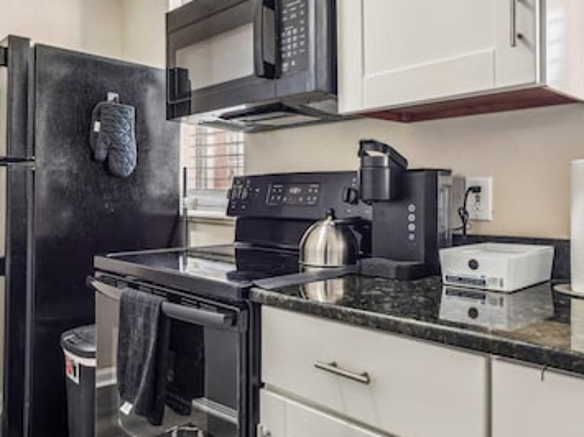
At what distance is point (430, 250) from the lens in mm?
1412

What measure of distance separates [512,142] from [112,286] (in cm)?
123

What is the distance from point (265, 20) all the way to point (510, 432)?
119 centimetres

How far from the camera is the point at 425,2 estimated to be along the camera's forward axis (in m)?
1.27

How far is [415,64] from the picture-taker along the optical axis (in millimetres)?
1309

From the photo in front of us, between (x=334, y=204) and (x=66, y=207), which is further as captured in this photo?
(x=66, y=207)

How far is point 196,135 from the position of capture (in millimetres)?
2834

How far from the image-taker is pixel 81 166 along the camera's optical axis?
2.25 meters

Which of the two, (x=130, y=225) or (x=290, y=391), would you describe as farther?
(x=130, y=225)

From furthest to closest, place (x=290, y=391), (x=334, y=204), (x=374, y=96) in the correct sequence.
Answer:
(x=334, y=204)
(x=374, y=96)
(x=290, y=391)

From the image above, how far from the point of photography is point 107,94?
231 centimetres

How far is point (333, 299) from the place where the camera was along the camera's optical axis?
111 cm

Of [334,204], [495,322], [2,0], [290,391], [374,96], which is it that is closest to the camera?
[495,322]

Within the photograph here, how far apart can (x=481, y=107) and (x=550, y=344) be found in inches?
33.2

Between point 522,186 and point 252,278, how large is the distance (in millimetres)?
765

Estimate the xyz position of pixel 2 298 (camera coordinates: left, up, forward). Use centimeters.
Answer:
(116, -32, 217)

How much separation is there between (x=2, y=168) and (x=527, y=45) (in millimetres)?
1917

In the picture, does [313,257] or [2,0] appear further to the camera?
[2,0]

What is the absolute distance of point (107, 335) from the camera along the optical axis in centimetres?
170

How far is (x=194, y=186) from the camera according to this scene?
2.83 meters

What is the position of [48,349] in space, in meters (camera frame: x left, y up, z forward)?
(0.98, -0.52, 2.20)

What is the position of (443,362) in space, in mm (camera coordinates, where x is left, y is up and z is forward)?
(-247, -234, 902)

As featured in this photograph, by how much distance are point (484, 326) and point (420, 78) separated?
654 millimetres
